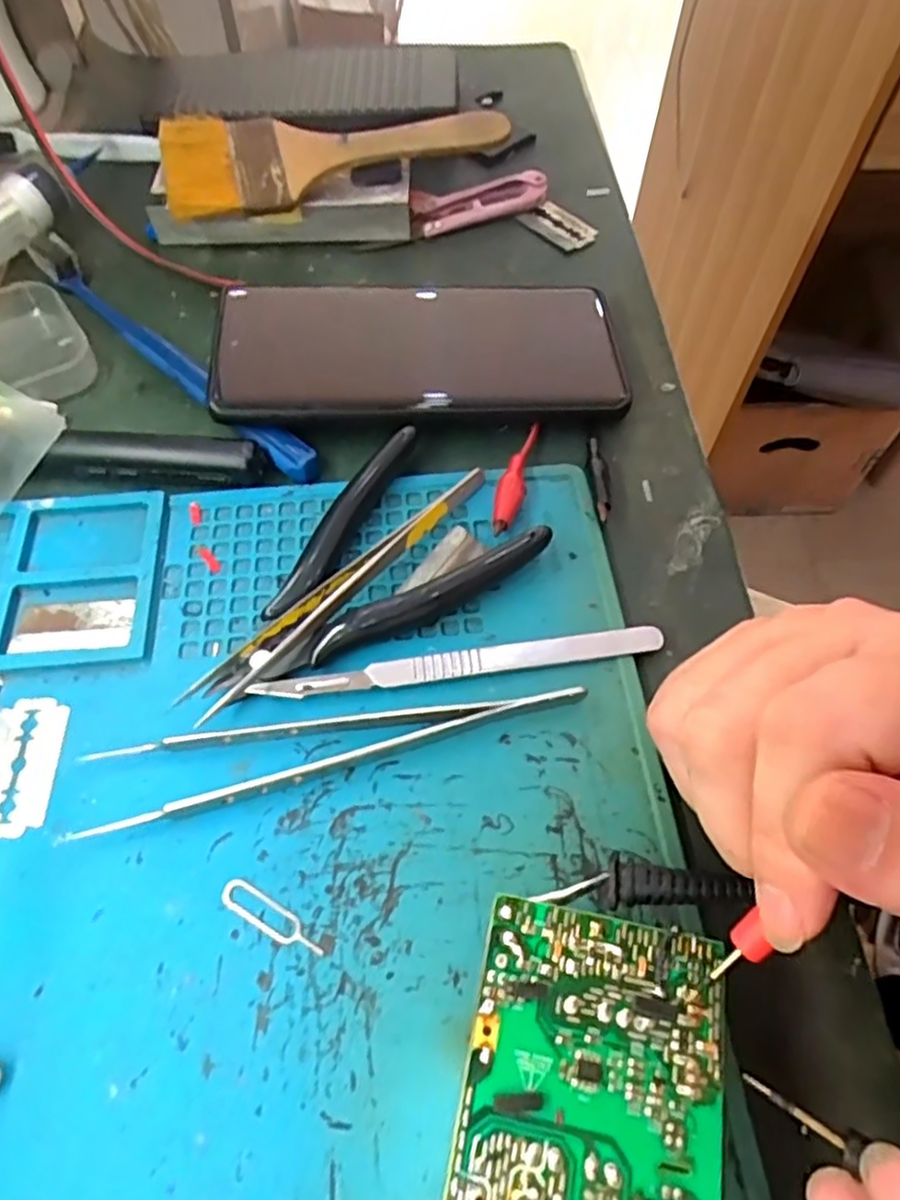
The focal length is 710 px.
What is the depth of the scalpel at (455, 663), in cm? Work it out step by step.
Opposite edges: (253, 694), (663, 636)
Physical span across the line of sight ≈ 13.5 cm
Span in the image = √((663 - 253)² + (694 - 636)²) = 414 px
Distance = focal length × physical span / span in the image = 710 × 13.5 / 414 = 23.2 cm
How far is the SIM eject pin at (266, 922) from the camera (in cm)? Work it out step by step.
Opposite edges: (224, 887), (324, 955)
Physical span across the line of sight ≈ 3.3 cm
Span in the image = √((324 - 224)² + (955 - 887)²) = 121 px
Distance = focal length × physical span / span in the image = 710 × 3.3 / 121 = 19.4 cm
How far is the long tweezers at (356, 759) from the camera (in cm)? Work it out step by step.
Opposite edges: (74, 838), (582, 687)
Physical span across the line of sight ≈ 16.3 cm
Span in the image = √((582 - 74)² + (838 - 687)²) = 530 px
Distance = focal length × physical span / span in the image = 710 × 16.3 / 530 = 21.8 cm
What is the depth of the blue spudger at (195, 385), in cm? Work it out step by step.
Opposite edges: (72, 274), (315, 478)
Physical span across the line of sight ≈ 13.4 cm
Span in the image = √((315 - 72)² + (478 - 274)²) = 317 px
Distance = focal length × physical span / span in the image = 710 × 13.4 / 317 = 30.0 cm
